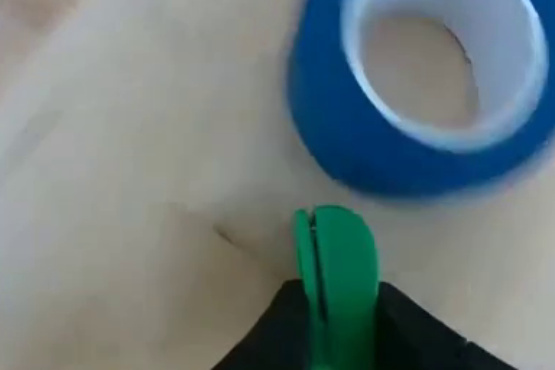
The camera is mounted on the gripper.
In which lateral direction, left or right, does the blue tape roll at (435, 78) sit relative to the gripper?
Right.
Q: Based on the wrist camera image, which vertical direction must the end effector shift to point directly at the small green plastic staple remover at (336, 297)?
Up.
